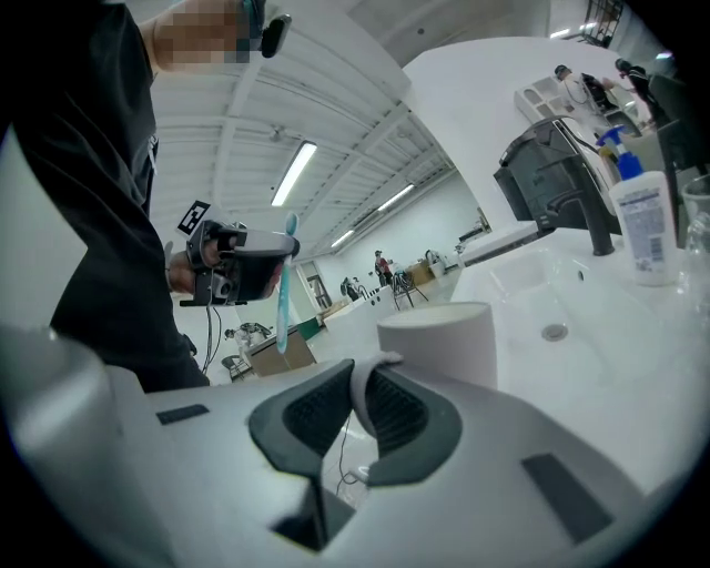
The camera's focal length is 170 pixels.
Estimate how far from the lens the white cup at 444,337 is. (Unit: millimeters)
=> 94 mm
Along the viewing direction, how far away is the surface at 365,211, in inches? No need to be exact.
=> 174 in
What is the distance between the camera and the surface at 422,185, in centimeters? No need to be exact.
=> 398 cm
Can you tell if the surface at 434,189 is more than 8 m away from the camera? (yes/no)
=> no
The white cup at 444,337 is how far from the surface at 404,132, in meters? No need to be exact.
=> 3.45 m
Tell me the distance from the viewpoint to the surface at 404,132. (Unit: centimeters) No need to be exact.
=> 230 cm
